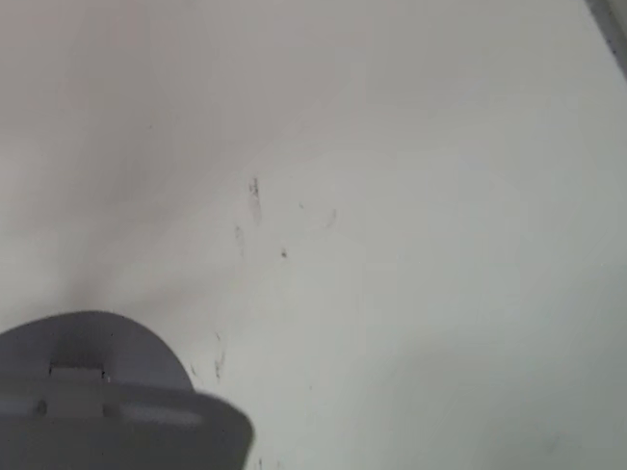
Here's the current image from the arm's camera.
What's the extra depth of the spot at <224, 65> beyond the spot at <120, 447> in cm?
12.2

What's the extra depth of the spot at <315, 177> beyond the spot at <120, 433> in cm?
12.9

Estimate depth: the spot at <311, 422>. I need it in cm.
22.0

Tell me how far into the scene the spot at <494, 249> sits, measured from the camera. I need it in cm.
24.7

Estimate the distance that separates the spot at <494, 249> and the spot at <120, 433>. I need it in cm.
17.0

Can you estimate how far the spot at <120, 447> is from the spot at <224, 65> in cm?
15.0

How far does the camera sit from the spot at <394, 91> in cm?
24.3

